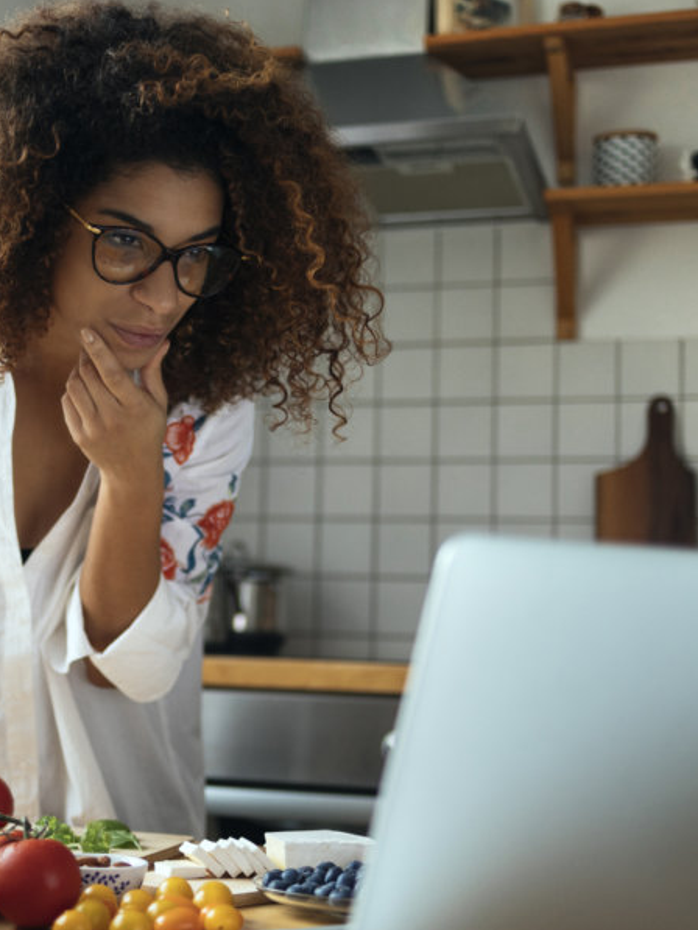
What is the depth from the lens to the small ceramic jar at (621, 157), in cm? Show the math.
Edges: (591, 157), (659, 157)
Actual size across the line of sight: about 13.7 cm
Apparent size = 659 - 591 = 68 px
Focal length: about 1340 px
Distance from the camera = focal length * actual size / apparent size = 1340 * 13.7 / 68 = 270.0 cm
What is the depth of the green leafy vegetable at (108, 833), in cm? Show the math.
Edges: (78, 839), (138, 840)
Actual size across the line of sight: about 4.3 cm
Apparent size = sqrt((138 - 78)^2 + (840 - 839)^2) = 60 px
Distance from the camera = focal length * actual size / apparent size = 1340 * 4.3 / 60 = 96.0 cm
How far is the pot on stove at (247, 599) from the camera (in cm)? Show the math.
Edges: (243, 543), (243, 655)
Actual size across the line of sight: about 23.6 cm
Apparent size = 655 - 543 = 112 px
Distance from the camera = focal length * actual size / apparent size = 1340 * 23.6 / 112 = 282.4 cm
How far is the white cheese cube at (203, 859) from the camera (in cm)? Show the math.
Edges: (178, 847), (227, 871)
Actual size across the line of sight: about 3.9 cm
Apparent size = sqrt((227 - 178)^2 + (871 - 847)^2) = 55 px
Distance from the camera = focal length * actual size / apparent size = 1340 * 3.9 / 55 = 95.0 cm
